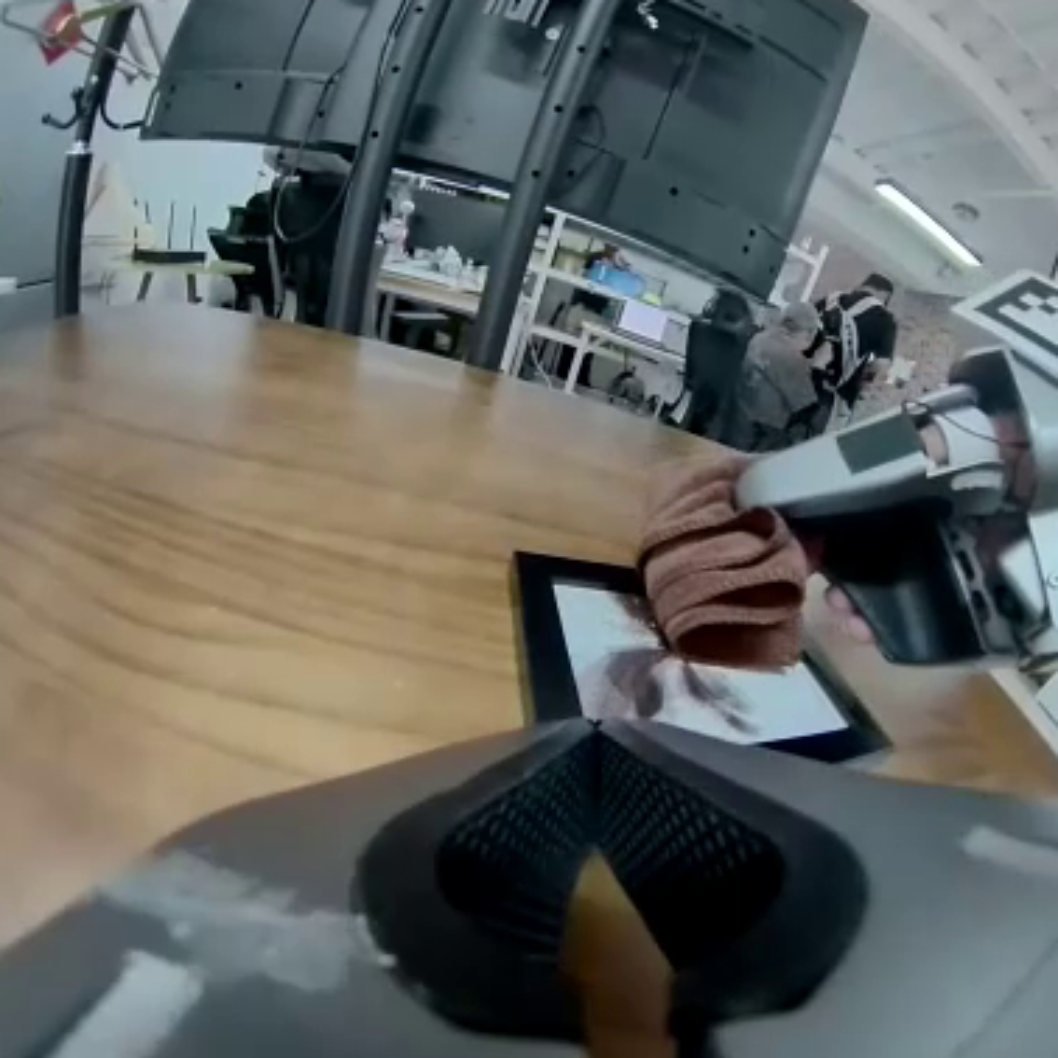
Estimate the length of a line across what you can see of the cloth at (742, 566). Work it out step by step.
Physical size ≈ 6.8 cm
Edges: (640, 545), (808, 580)
Size in the image = √((808 - 640)² + (580 - 545)²) = 172 px
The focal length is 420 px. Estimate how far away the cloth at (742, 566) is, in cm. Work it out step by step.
Distance = focal length × physical size / size in the image = 420 × 6.8 / 172 = 16.6 cm
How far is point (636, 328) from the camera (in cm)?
264.4
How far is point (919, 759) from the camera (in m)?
0.149
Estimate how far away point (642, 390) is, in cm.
332.4
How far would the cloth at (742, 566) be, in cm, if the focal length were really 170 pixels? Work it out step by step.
Distance = focal length × physical size / size in the image = 170 × 6.8 / 172 = 6.7 cm
